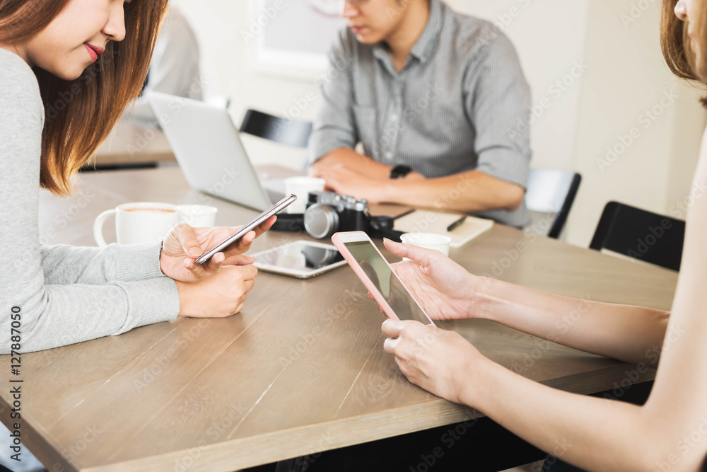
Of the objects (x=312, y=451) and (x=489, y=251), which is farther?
(x=489, y=251)

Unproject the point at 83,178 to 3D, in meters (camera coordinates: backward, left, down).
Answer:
(-1.84, 0.81, -0.17)

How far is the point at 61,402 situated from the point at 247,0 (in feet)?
14.1

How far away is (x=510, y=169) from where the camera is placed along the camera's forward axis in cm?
172

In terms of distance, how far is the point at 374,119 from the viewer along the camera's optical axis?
205 centimetres

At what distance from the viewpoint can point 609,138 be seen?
2.56m

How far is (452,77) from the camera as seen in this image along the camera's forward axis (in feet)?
6.17

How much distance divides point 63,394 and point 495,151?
1.36m

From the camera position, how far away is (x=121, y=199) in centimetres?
159

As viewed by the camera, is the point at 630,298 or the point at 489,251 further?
the point at 489,251

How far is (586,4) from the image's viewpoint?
2.42 m

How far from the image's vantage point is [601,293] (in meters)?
1.07

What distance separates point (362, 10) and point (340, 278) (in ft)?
3.30

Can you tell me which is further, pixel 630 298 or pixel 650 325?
pixel 630 298

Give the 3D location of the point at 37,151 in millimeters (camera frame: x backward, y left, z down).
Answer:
(-749, 385, -102)

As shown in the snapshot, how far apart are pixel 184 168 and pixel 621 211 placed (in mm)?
1143

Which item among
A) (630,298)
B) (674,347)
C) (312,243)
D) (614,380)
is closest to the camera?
(674,347)

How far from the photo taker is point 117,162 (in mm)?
2146

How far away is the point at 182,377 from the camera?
2.33ft

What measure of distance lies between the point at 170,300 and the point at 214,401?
242mm

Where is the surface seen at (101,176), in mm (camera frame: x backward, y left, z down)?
(-1877, 769, -181)

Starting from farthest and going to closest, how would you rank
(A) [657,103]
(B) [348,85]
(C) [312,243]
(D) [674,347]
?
1. (A) [657,103]
2. (B) [348,85]
3. (C) [312,243]
4. (D) [674,347]

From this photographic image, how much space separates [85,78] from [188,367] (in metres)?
0.62
